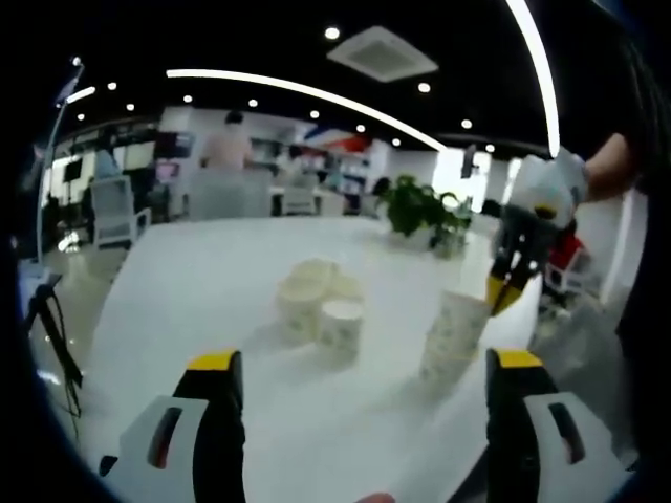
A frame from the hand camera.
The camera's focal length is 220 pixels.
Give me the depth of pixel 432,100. 315.0 cm
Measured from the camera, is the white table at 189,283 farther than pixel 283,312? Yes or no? Yes
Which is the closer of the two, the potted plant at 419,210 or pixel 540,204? Pixel 540,204
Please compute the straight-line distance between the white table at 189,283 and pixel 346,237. 67.2 cm
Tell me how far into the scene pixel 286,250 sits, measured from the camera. 68.2 cm
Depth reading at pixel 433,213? 85.3 cm
